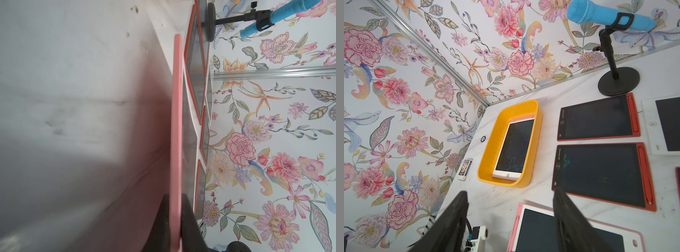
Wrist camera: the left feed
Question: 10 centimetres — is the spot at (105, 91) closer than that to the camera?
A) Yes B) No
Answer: A

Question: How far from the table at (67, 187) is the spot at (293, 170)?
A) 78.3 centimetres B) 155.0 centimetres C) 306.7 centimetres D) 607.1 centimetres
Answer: A

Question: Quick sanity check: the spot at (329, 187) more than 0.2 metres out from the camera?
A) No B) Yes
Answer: B

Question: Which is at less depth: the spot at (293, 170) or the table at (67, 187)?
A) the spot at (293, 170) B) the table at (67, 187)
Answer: B

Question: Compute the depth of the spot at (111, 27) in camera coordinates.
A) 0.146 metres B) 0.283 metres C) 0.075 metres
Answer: C

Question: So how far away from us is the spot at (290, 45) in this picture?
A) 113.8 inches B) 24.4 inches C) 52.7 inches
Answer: B

